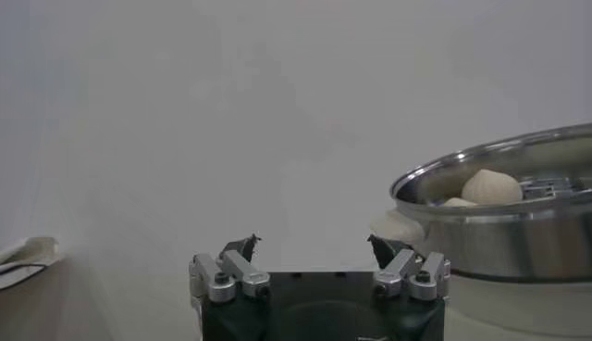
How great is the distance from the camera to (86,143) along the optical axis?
2.056ft

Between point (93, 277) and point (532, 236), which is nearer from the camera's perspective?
point (532, 236)

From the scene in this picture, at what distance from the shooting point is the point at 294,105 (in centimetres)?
64.3

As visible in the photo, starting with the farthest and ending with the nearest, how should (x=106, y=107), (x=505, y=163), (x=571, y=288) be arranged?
(x=106, y=107), (x=505, y=163), (x=571, y=288)

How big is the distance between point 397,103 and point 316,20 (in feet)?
0.785

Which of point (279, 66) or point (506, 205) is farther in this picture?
point (279, 66)

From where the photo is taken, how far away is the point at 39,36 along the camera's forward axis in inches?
23.46

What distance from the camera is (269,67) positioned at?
63.0 centimetres

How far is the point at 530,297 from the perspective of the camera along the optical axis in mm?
279

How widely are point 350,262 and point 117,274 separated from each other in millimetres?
521

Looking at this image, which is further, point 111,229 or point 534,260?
point 111,229

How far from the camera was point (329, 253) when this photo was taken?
69.4 centimetres

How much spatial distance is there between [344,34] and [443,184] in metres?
0.364

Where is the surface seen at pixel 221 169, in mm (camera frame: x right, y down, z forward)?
(-163, -6, 653)

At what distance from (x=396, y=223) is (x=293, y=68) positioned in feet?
1.319

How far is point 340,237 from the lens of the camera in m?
0.689

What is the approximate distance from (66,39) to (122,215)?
1.215ft

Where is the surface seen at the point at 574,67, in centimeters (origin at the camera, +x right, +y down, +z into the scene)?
(57.4, -21.6, 62.5)

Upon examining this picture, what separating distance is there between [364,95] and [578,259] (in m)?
0.467

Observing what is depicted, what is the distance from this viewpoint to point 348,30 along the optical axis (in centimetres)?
62.5

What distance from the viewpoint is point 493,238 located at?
280 mm

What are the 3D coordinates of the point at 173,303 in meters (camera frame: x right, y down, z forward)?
(-0.282, 0.298, 0.688)

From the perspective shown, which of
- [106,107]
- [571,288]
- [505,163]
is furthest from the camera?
[106,107]
